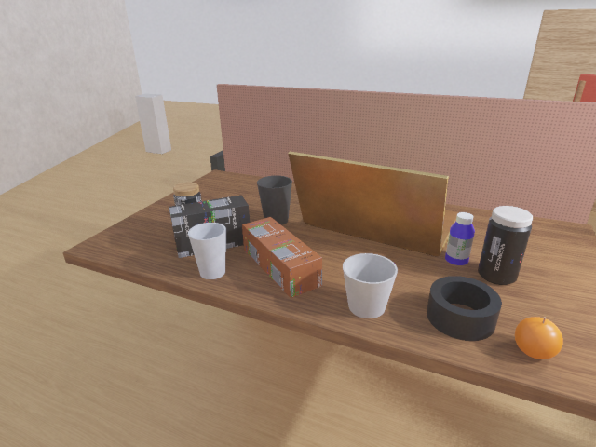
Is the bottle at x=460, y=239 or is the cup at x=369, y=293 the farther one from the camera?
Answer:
The bottle
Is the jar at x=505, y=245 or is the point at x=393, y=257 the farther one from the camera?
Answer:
The point at x=393, y=257
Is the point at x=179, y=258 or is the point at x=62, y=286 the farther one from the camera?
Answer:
The point at x=62, y=286
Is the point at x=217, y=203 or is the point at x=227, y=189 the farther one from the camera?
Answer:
The point at x=227, y=189
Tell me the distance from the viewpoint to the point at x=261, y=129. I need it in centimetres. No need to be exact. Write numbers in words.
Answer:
One hundred thirty-two centimetres
